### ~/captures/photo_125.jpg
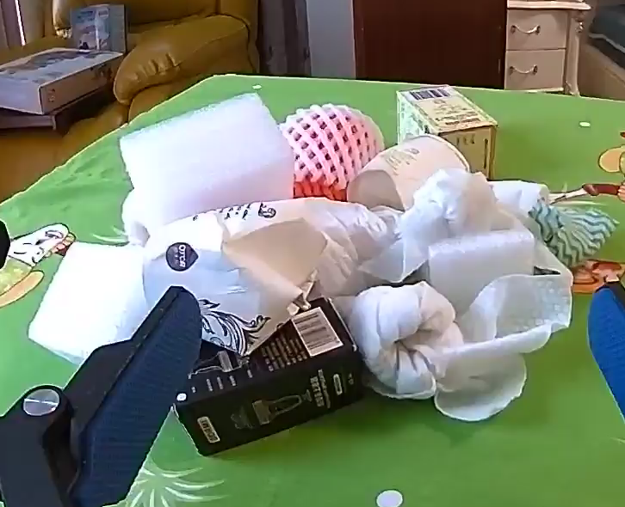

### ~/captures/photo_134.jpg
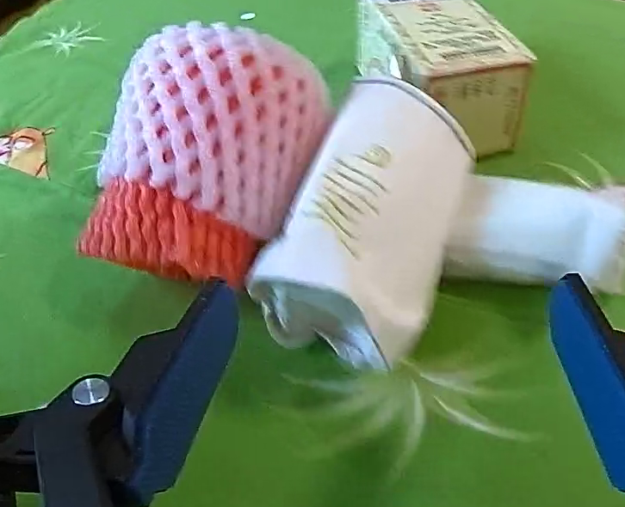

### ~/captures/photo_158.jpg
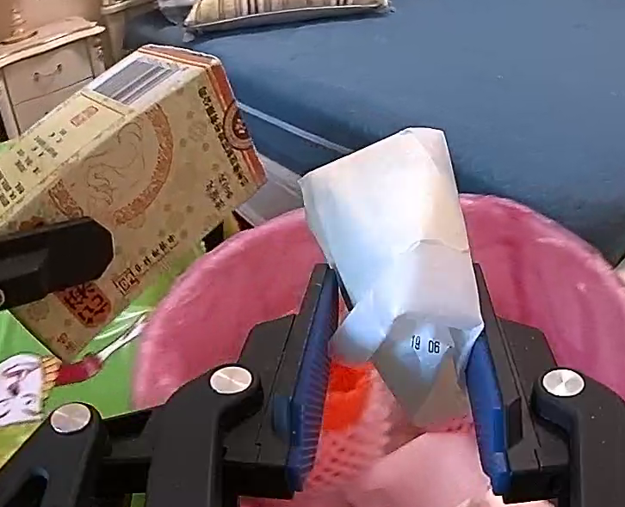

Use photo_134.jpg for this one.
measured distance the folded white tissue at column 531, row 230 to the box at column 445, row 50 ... 83 mm
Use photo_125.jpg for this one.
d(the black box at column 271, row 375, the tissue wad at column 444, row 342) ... 74 mm
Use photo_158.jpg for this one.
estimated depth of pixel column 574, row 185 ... 560 mm
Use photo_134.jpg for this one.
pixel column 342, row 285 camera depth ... 133 mm
